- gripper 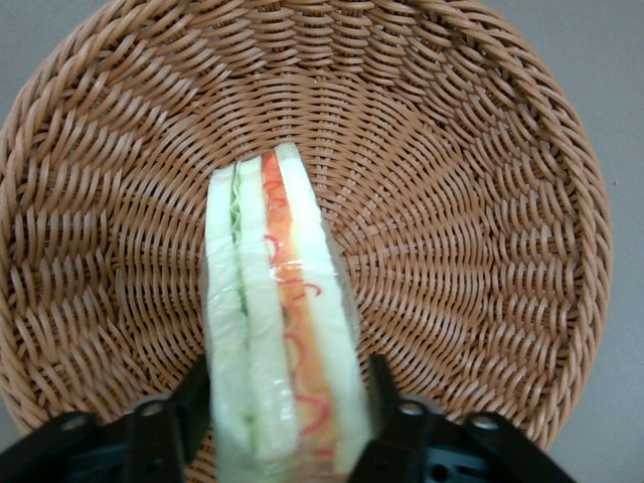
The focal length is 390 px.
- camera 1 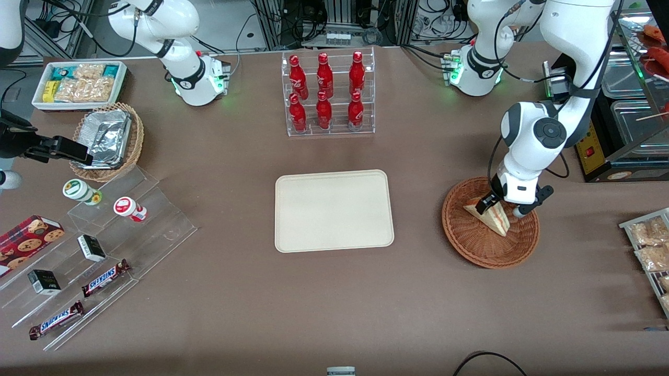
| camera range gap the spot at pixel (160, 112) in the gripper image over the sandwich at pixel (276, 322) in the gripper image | 6.3 cm |
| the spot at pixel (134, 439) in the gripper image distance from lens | 9.9 cm |
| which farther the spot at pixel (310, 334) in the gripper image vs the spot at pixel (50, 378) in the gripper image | the spot at pixel (50, 378) in the gripper image |
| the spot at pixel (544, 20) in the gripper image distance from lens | 23.9 cm |
